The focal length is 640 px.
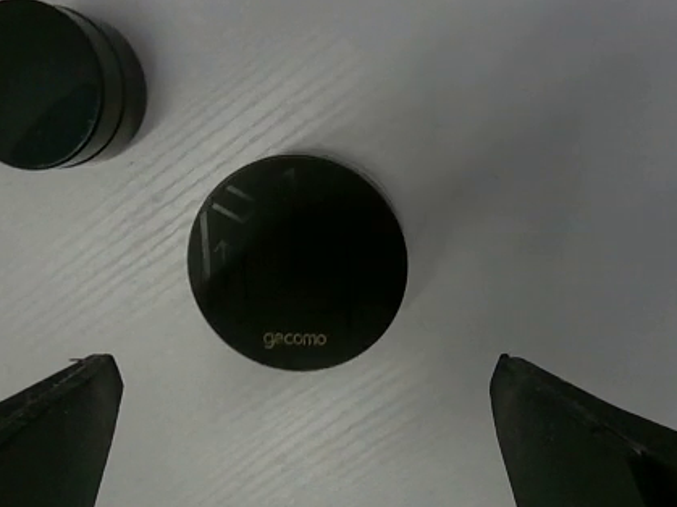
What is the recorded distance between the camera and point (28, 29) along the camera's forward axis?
16.6 cm

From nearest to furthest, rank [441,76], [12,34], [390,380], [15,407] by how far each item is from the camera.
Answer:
[15,407] < [12,34] < [441,76] < [390,380]

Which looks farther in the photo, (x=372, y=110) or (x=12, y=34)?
(x=372, y=110)

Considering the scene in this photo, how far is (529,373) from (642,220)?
0.090m

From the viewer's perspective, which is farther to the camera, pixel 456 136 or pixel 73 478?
pixel 456 136

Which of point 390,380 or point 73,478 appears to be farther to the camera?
point 390,380

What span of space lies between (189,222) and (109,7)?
0.070 meters

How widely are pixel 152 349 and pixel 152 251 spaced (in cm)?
3.5

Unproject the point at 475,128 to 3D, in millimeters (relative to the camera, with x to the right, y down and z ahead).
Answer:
(40, -37, 192)

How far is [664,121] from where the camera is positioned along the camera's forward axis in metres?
0.188

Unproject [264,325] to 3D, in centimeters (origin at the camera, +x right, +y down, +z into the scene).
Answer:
(-2.1, 2.1, 18.1)

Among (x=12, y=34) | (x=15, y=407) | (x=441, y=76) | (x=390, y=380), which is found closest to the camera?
(x=15, y=407)

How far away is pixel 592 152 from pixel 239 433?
0.145 m

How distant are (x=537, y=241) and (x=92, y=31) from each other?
14.1 centimetres

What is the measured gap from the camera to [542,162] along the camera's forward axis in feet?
0.632

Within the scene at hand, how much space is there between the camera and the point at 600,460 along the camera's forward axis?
0.094m

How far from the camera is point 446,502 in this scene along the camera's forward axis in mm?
217

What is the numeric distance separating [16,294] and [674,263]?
8.42 inches

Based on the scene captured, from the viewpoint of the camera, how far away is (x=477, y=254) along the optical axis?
0.199m

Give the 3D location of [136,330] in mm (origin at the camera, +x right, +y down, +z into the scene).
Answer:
(-69, 26, 214)

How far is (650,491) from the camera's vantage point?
8.1 centimetres

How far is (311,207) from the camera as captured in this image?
6.81 inches

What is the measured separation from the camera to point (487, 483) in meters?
0.215
